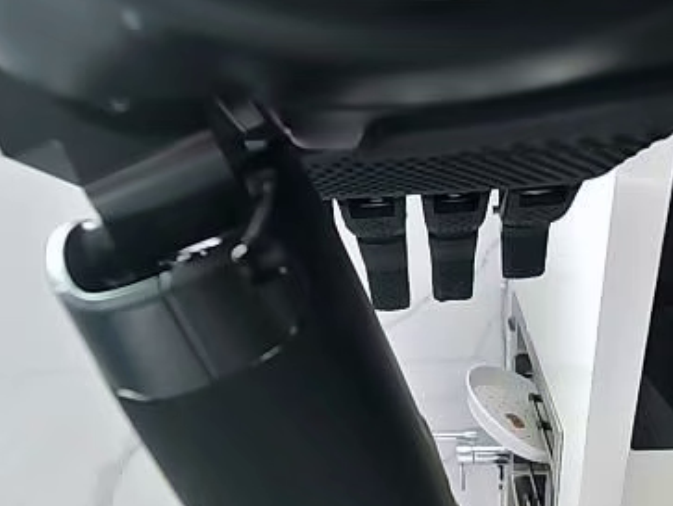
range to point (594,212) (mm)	402
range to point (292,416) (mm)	62
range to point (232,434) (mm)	62
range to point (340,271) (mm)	65
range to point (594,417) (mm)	437
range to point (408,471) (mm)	70
